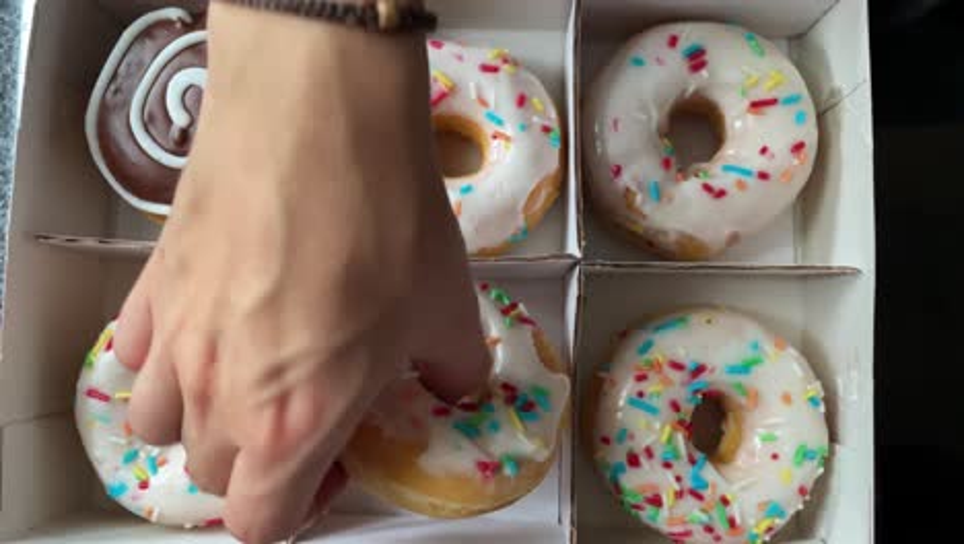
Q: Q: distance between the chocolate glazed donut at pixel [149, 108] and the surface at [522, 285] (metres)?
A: The distance is about 0.164 m.
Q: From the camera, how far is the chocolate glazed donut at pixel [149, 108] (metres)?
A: It's about 0.531 m away.
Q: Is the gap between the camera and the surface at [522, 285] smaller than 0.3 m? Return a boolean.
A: false
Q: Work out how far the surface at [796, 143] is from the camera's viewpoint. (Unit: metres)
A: That's 0.542 m.
